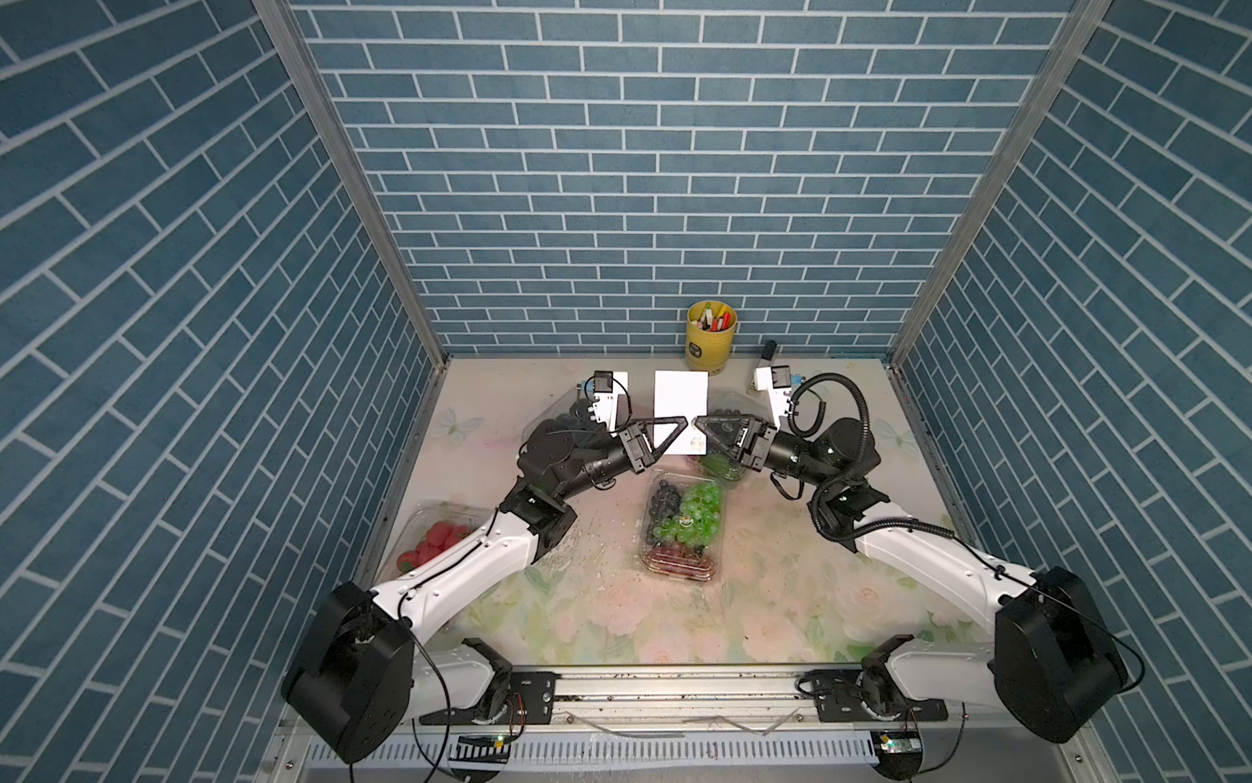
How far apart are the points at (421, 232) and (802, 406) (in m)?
0.844
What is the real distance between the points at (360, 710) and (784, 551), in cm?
71.3
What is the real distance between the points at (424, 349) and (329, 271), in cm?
37.4
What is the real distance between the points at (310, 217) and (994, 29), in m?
1.136
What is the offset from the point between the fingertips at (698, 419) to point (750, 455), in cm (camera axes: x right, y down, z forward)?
6.5, 4.5, -5.1
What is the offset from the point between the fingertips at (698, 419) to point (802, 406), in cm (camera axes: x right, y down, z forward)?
14.7, -1.9, -0.7
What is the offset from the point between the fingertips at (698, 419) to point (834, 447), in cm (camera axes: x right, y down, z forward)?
15.5, 3.0, -10.5
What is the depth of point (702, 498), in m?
0.903
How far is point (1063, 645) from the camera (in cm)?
45.5
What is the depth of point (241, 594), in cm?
66.0
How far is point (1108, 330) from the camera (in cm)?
69.9
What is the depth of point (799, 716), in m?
0.736
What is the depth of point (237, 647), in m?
0.650
